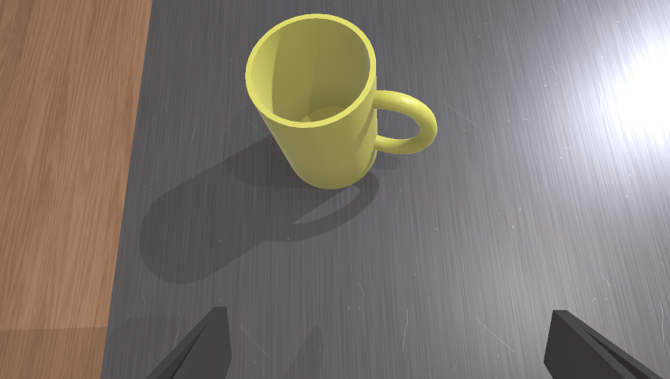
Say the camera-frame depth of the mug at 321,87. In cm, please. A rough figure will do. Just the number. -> 27
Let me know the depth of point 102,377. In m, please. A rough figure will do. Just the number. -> 0.26
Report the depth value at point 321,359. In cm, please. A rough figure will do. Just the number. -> 25
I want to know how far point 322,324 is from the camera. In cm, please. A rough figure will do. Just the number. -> 26
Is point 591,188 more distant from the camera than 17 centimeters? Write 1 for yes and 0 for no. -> 1
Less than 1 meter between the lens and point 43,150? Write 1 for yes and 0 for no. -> 0
